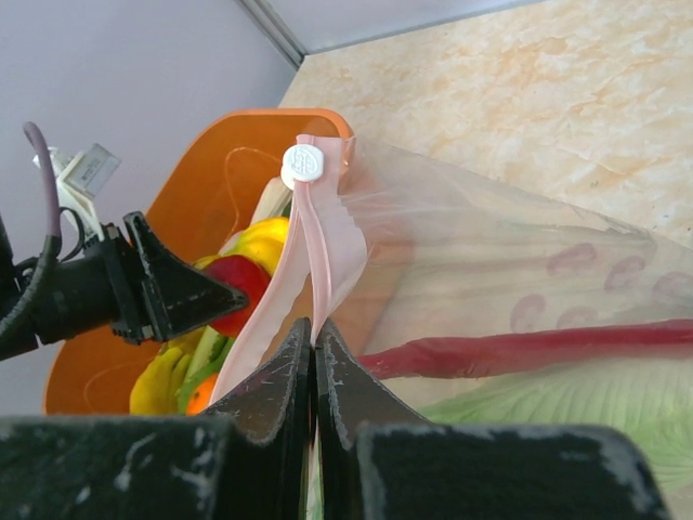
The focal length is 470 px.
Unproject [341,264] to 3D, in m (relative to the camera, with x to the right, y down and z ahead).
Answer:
(-0.002, 0.002, 0.147)

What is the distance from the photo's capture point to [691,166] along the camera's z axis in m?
0.390

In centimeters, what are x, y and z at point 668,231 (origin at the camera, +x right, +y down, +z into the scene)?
(25.3, -2.3, 37.6)

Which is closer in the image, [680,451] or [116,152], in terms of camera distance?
[680,451]

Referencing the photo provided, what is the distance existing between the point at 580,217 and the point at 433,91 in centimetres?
28.9

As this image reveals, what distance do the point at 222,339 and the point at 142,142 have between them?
15.16 inches

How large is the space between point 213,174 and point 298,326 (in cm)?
48.3

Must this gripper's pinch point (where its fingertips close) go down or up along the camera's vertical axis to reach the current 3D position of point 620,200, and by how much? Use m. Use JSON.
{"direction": "up", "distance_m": 0.072}

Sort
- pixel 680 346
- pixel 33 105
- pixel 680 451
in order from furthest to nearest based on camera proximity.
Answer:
1. pixel 33 105
2. pixel 680 346
3. pixel 680 451

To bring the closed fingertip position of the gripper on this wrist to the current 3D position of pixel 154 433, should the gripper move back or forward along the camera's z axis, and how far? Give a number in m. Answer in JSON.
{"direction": "back", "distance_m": 0.116}

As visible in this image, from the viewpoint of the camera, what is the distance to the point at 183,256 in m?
0.576

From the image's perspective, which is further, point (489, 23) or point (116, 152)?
point (116, 152)

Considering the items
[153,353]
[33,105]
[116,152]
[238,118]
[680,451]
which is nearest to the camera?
[680,451]

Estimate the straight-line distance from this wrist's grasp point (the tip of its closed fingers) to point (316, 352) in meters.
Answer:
0.033

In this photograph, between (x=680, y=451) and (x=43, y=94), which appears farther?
(x=43, y=94)

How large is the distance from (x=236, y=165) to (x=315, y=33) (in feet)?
1.306

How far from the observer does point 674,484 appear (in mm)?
291

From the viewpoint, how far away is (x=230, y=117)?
528 mm

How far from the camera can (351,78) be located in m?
0.742

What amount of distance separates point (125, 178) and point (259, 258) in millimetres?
383

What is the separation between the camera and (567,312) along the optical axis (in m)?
0.359

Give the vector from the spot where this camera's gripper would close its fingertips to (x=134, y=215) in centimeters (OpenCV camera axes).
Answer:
(-14.5, -5.5, 18.9)

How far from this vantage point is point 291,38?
0.877 metres

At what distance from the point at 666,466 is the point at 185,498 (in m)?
0.349

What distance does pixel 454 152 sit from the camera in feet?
1.783

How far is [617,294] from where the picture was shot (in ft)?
1.174

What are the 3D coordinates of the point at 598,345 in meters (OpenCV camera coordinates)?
(0.174, 0.059, 0.329)
